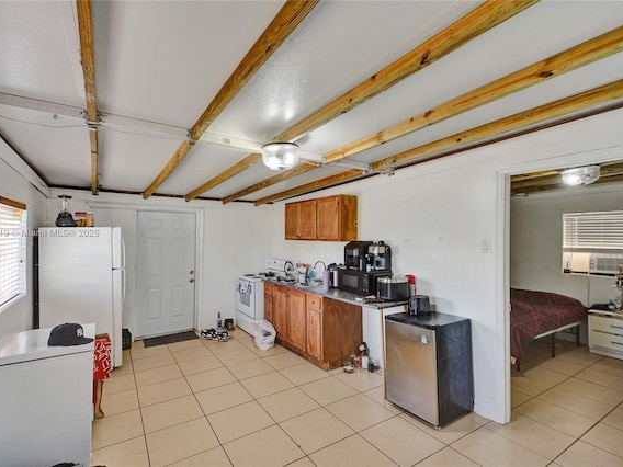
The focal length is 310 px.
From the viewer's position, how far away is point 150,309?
16.9 ft

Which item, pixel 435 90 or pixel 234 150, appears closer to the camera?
pixel 435 90

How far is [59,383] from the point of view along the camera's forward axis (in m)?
1.99

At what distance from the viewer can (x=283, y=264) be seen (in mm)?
5383

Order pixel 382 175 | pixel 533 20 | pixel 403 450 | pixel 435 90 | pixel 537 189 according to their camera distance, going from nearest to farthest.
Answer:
1. pixel 533 20
2. pixel 435 90
3. pixel 403 450
4. pixel 382 175
5. pixel 537 189

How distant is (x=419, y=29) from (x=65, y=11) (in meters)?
1.36

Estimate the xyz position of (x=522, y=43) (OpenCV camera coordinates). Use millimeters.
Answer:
(938, -846, 1403)

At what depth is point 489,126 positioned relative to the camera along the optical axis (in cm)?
232

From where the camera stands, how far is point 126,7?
3.77 feet

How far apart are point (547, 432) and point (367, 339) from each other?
6.47ft

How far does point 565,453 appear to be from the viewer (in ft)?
7.69

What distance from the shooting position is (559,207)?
5057 millimetres

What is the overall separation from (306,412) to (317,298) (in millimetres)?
1360

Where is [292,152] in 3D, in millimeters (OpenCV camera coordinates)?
(-142, -591, 2302)

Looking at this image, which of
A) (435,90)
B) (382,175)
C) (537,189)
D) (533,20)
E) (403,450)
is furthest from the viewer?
(537,189)

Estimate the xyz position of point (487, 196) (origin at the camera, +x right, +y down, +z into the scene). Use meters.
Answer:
(1.57, -0.33, 2.82)

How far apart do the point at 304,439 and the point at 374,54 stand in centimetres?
272

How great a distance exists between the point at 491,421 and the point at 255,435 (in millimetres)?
2059

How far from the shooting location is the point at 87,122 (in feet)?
6.47

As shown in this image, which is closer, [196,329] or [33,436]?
[33,436]

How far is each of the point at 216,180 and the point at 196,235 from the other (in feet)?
6.73

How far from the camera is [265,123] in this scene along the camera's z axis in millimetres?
2214
